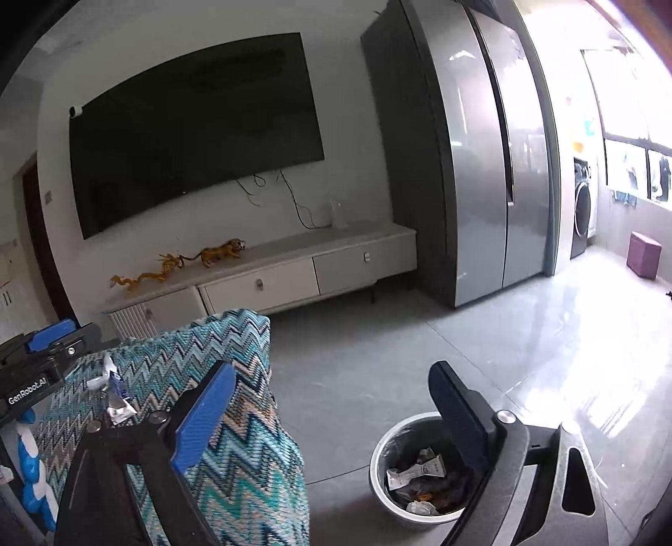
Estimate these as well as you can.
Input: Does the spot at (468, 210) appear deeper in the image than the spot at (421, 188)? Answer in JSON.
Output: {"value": false}
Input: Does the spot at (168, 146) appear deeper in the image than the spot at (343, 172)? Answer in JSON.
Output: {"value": false}
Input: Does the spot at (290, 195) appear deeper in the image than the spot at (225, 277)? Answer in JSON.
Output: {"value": true}
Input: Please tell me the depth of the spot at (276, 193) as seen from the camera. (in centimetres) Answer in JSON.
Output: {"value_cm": 136.2}
